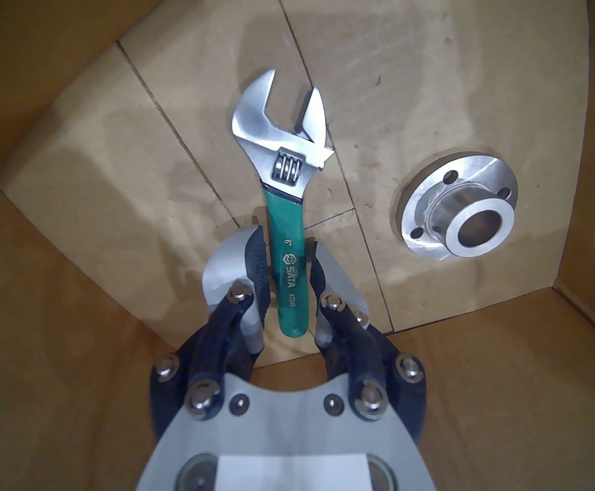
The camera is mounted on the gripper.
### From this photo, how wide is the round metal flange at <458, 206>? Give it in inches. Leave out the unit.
2.4

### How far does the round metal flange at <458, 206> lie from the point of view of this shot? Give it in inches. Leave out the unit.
3.7

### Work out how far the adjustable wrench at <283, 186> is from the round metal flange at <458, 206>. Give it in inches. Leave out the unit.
3.1

